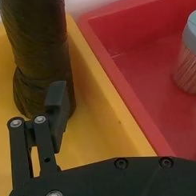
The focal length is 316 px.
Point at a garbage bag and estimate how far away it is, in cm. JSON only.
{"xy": [31, 25], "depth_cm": 19.6}
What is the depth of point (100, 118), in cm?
28.3
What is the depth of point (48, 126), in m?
0.150
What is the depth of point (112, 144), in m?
0.273
